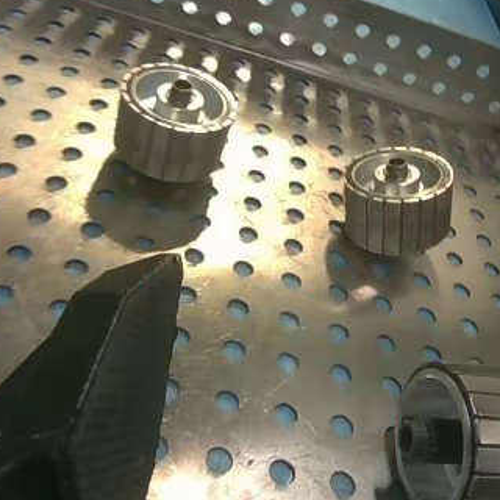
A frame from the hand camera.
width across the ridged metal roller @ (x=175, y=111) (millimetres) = 34
